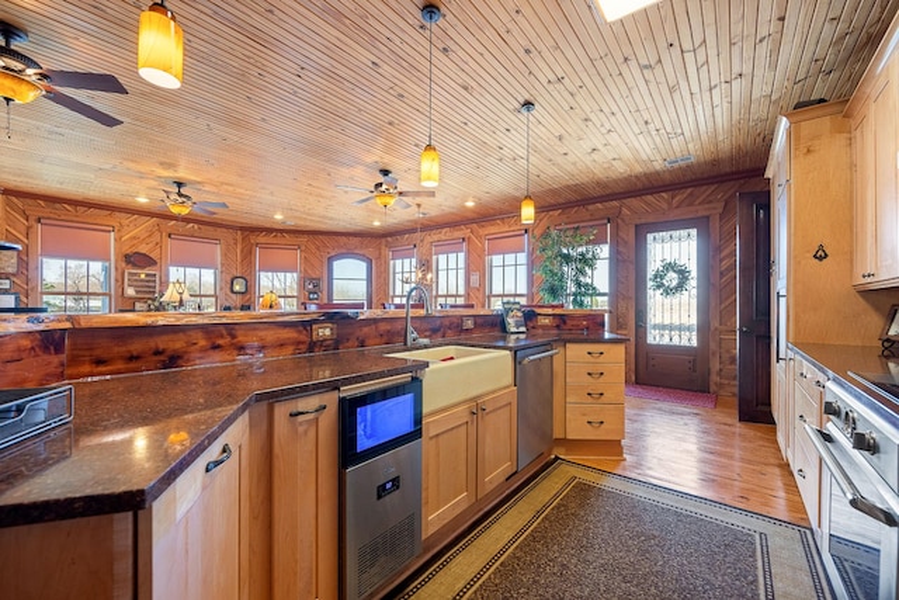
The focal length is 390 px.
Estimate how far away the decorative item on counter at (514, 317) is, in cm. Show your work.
Endpoints: (511, 301), (516, 334)
Actual size ≈ 28.3 cm
Size in pixels = sqrt((516 - 511)^2 + (334 - 301)^2) = 33 px
Distance = focal length * actual size / size in pixels = 390 * 28.3 / 33 = 334.5 cm
